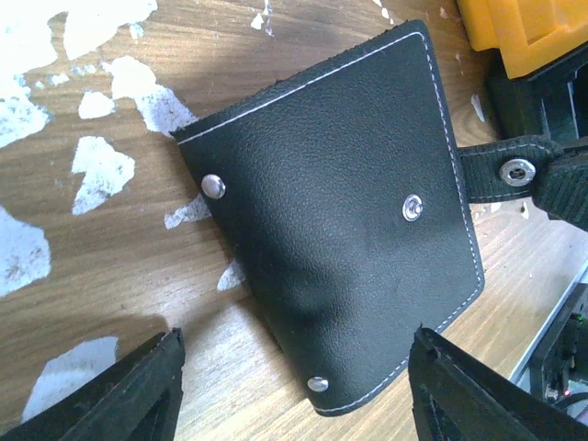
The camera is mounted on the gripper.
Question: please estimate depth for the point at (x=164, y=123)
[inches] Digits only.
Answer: 3.7

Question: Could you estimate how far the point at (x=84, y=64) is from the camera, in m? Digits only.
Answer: 0.082

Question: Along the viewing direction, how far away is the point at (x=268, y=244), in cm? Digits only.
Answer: 9.8

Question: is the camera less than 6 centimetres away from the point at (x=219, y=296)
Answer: no

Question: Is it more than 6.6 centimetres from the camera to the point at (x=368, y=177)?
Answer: yes

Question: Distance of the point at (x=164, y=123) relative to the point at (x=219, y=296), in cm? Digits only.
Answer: 5.1

